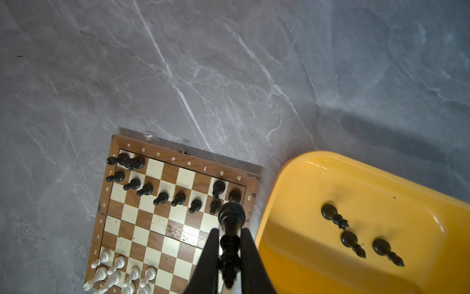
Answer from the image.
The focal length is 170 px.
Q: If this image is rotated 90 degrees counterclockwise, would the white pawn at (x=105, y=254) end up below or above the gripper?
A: below
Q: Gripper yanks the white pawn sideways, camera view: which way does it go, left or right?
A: right
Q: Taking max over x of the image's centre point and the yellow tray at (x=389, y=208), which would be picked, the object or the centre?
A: the object
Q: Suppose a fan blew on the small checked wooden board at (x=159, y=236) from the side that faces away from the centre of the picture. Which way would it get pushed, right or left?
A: right
